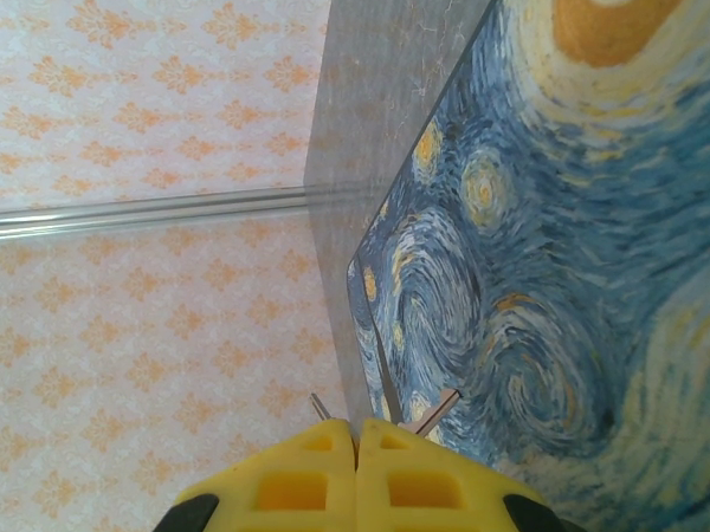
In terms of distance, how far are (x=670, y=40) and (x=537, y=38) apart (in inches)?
2.31

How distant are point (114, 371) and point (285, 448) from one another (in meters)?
0.71

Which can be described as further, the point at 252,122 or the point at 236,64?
the point at 252,122

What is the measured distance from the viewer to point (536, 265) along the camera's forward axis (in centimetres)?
19.2

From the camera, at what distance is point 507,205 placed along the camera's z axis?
0.683 ft

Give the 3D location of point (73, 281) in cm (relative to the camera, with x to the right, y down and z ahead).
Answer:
(-44.0, 2.5, 72.3)

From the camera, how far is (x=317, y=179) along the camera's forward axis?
643 mm

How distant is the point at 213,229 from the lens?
793mm

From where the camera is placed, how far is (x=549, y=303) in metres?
0.19

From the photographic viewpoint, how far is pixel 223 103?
587 millimetres

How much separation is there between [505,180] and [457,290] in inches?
3.20

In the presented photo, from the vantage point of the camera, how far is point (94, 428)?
657mm

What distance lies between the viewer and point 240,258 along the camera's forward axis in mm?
784

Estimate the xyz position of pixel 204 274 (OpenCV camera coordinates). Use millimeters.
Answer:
(-248, 15, 764)

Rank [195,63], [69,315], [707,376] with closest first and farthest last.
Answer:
[707,376], [195,63], [69,315]

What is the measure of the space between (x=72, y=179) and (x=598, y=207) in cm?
72.3

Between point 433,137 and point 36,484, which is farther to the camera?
point 36,484
